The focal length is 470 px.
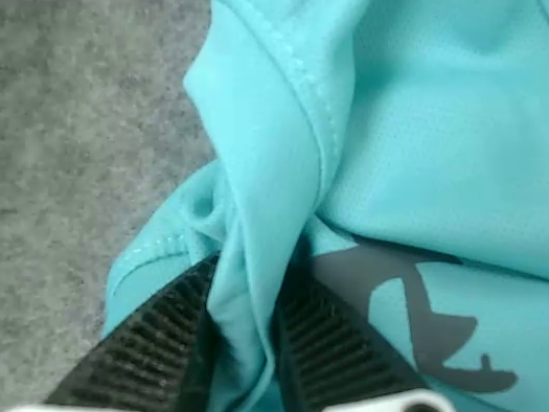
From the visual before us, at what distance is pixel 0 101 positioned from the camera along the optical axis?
0.122 metres

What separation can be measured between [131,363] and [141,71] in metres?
0.073

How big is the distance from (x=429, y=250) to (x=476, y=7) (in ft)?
0.196

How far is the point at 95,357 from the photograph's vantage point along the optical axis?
0.085 metres

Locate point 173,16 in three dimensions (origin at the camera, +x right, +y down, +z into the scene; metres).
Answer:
(-0.026, -0.048, 0.120)

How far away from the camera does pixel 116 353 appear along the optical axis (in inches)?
3.39

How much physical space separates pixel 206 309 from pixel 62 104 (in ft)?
0.215

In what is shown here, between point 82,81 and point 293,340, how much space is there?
0.273 ft

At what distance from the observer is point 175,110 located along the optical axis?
0.402ft

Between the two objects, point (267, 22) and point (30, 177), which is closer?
point (267, 22)

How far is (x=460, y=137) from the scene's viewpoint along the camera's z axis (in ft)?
0.368

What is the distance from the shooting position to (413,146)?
11.3 cm

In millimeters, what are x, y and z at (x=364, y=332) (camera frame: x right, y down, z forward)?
(18, 25, 94)

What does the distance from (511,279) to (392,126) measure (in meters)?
0.047

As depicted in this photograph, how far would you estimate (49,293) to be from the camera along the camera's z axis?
127mm

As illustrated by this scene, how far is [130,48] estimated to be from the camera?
12.1cm

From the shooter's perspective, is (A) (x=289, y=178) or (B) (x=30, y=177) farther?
(B) (x=30, y=177)

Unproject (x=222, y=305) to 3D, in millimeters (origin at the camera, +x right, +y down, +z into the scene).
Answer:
(-11, 22, 103)

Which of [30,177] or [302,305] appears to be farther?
[30,177]

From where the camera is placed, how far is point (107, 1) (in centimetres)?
12.0
